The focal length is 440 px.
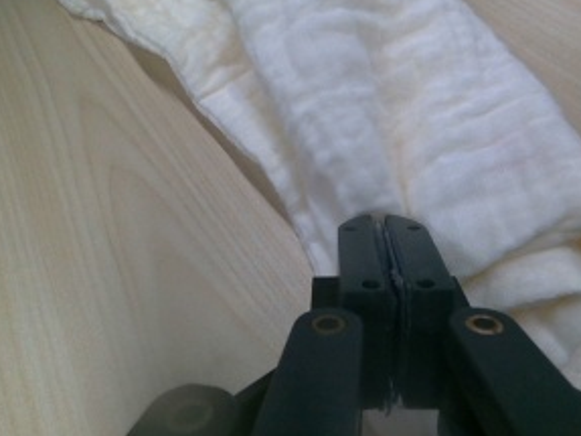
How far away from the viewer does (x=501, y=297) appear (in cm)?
8.5

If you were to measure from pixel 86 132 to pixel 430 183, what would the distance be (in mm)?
131

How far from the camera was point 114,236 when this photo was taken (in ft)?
0.48

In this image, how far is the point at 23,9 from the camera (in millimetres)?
226

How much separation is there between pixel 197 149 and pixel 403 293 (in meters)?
0.10

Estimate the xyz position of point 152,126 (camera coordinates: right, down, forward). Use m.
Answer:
(-0.048, -0.032, 0.163)

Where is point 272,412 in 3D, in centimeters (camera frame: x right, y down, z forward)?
(-0.2, 2.3, 5.2)

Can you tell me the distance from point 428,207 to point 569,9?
0.09 meters

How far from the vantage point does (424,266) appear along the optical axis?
0.08 metres

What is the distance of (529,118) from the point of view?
0.10m

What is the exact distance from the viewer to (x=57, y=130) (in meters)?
0.18

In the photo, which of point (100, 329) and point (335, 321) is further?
point (100, 329)

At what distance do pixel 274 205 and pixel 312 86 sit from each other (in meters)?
0.04

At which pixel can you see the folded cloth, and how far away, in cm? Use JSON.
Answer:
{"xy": [407, 114], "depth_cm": 12.1}

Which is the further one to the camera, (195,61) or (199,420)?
(195,61)

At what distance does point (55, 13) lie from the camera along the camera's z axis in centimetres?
21.6

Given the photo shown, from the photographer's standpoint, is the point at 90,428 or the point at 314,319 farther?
the point at 90,428

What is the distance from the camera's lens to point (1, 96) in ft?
0.65
